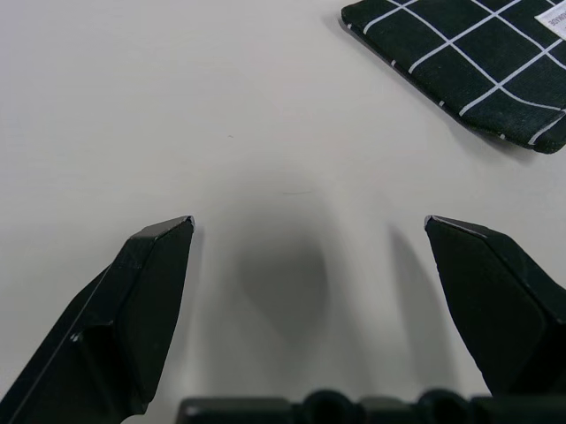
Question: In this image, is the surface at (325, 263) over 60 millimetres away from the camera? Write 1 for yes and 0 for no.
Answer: 1

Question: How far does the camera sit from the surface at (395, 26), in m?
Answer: 0.174 metres

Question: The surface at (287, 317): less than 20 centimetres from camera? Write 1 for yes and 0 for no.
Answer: 1

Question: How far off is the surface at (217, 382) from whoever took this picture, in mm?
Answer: 104 millimetres

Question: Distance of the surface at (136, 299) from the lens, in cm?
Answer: 6.6 centimetres

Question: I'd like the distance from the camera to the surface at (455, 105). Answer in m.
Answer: 0.158 metres

